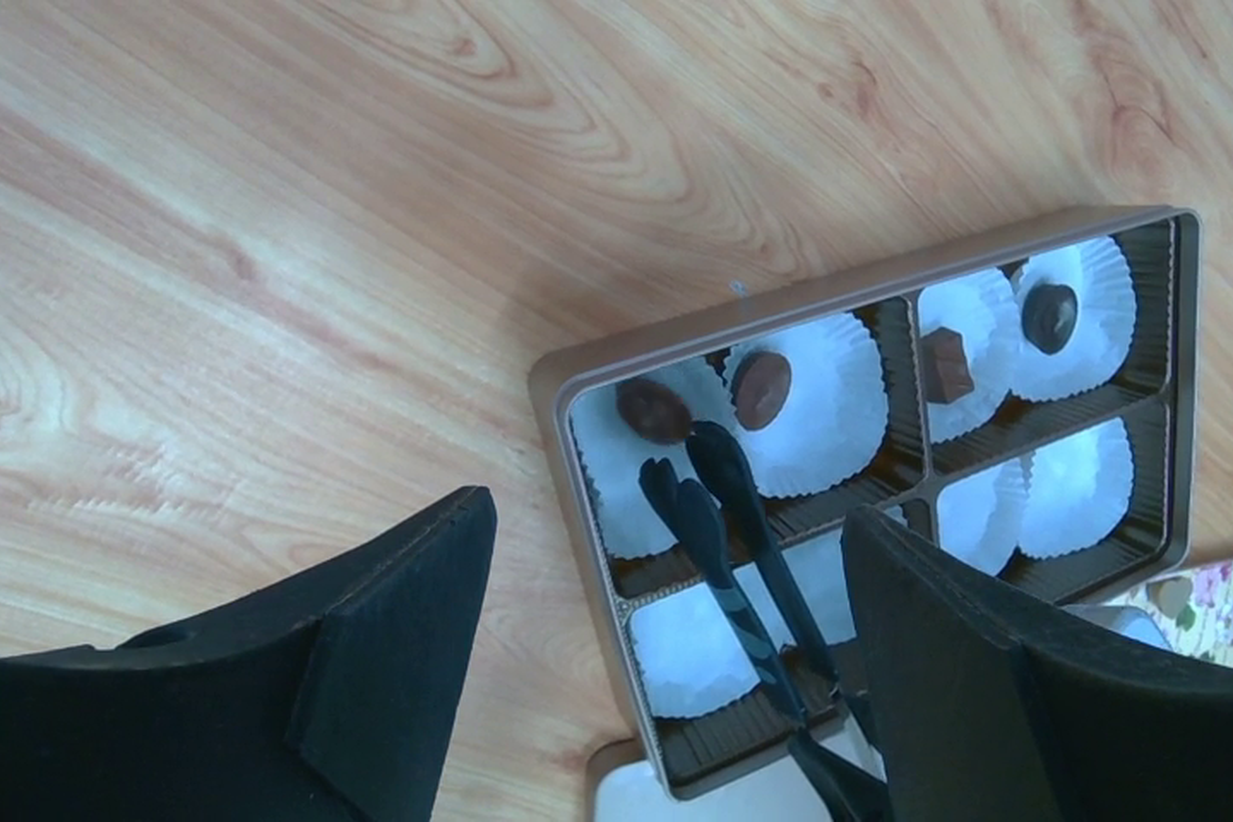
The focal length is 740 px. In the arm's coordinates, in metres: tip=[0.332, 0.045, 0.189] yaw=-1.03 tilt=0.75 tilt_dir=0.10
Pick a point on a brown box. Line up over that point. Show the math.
Brown box: pixel (702, 749)
Going straight down, the gripper lands at: (517, 376)
Error right in the image ≈ 0.077 m
Error up in the image ≈ -0.175 m
Image right, in the arm's axes = (cos(yaw), sin(yaw)) = (cos(-1.03), sin(-1.03)) = (0.515, -0.857)
Image up, in the arm's axes = (-sin(yaw), cos(yaw)) = (0.857, 0.515)
Move = error right × image right + error up × image up = 0.077 × (0.515, -0.857) + (-0.175) × (0.857, 0.515) = (-0.110, -0.156) m
Target = tip + move = (0.332, 0.045) + (-0.110, -0.156) = (0.222, -0.111) m
Length of the move = √((-0.110)² + (-0.156)²) = 0.191 m
Lined up before moving (within 0.02 m)? 0.191 ≥ 0.02, so no
